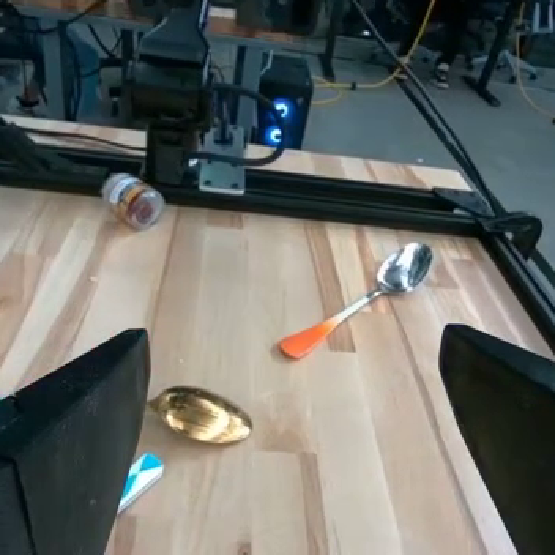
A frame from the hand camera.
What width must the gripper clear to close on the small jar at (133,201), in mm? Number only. 44
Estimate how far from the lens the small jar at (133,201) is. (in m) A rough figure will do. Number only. 0.50
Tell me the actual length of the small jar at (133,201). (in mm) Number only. 65
